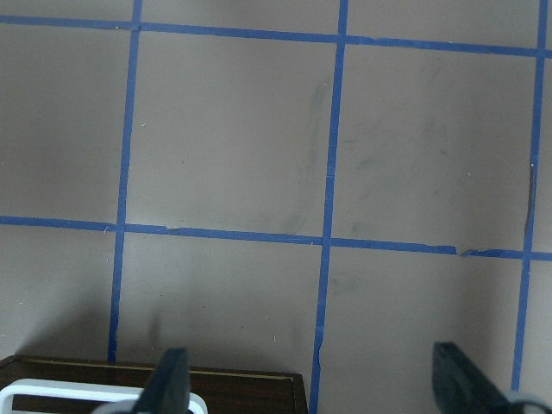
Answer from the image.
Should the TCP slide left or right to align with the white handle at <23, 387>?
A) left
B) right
A)
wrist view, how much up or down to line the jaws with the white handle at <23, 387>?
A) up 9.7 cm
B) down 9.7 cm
B)
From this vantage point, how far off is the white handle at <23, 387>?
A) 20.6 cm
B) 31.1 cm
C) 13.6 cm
B)
